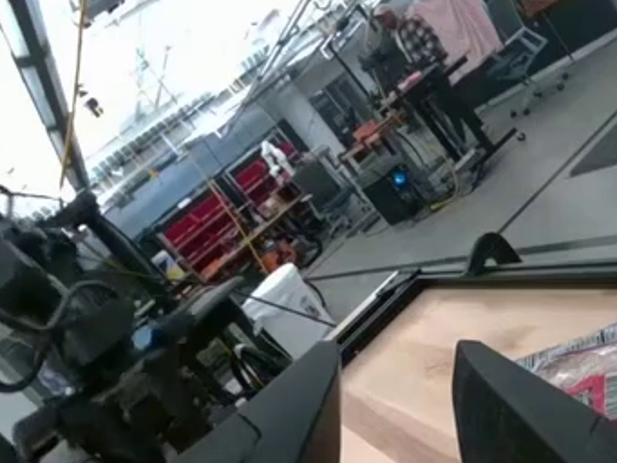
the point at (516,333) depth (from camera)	49.3 centimetres
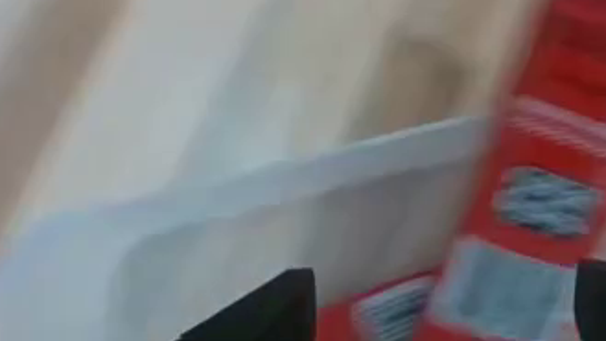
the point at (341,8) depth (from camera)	22.7 centimetres
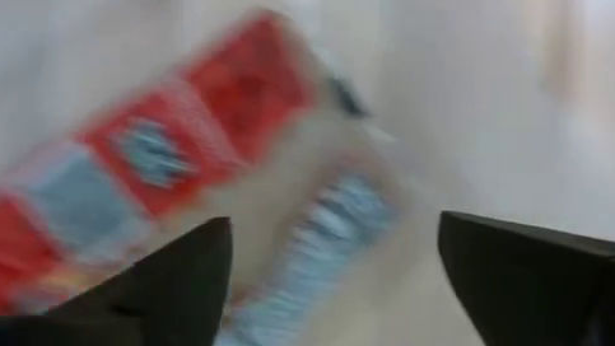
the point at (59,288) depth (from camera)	13.5 centimetres
